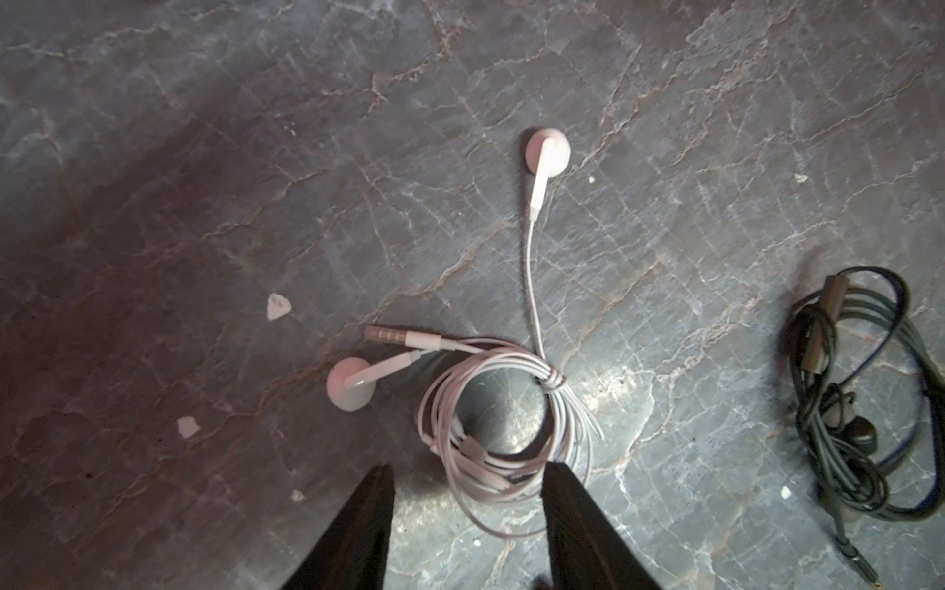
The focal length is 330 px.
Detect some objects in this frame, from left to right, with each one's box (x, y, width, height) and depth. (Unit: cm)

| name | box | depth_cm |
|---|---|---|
| white wired earphones | [327, 128, 276, 411] | 12.4 |
| black wired earphones | [787, 266, 158, 323] | 13.3 |

